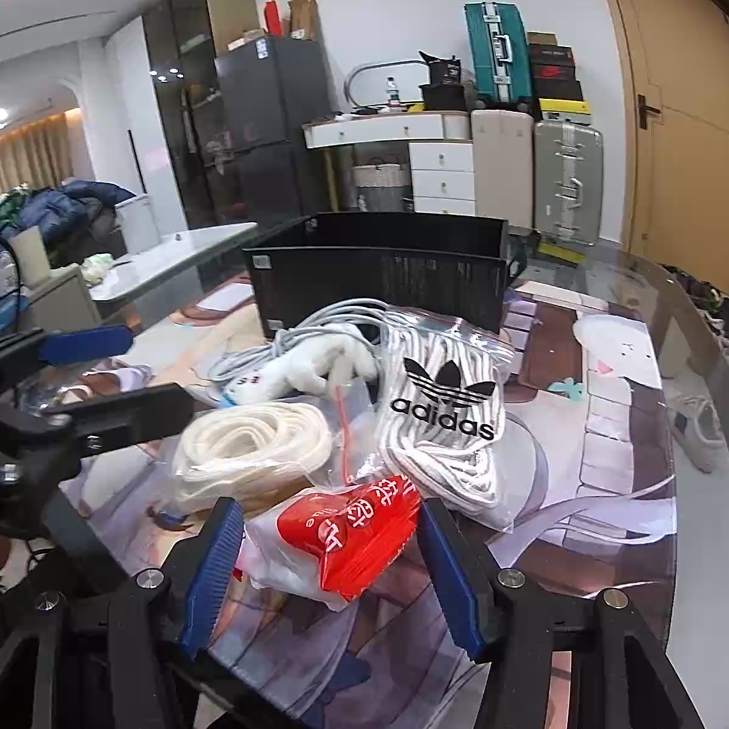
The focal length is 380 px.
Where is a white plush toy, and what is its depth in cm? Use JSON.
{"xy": [323, 361], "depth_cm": 20.1}
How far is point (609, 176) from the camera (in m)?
1.354
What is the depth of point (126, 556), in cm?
15.4
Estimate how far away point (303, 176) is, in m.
2.012
